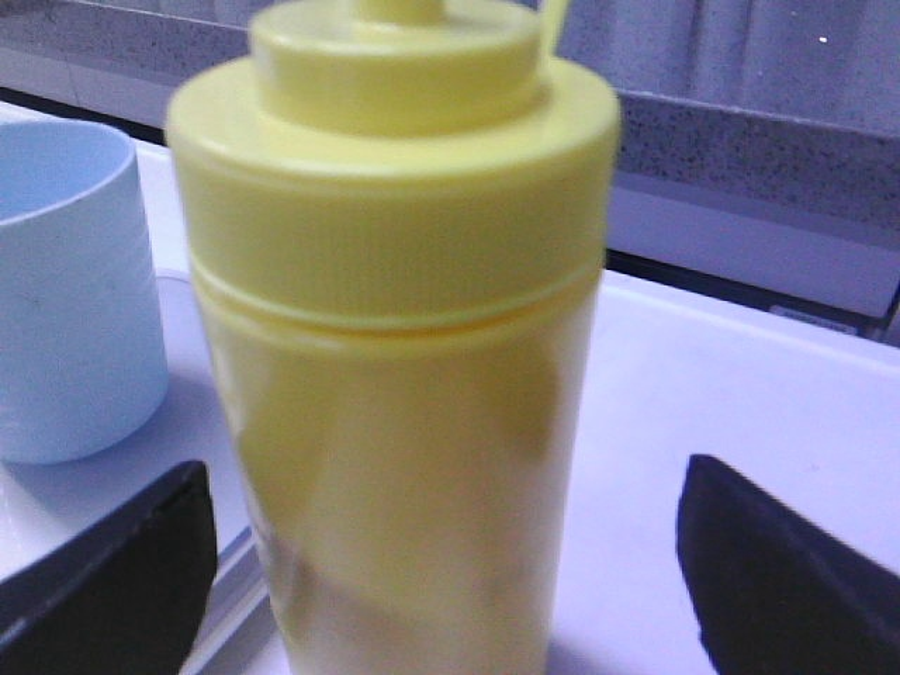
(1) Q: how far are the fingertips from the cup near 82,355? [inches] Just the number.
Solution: 4.9
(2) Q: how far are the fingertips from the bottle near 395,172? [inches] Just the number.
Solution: 2.5
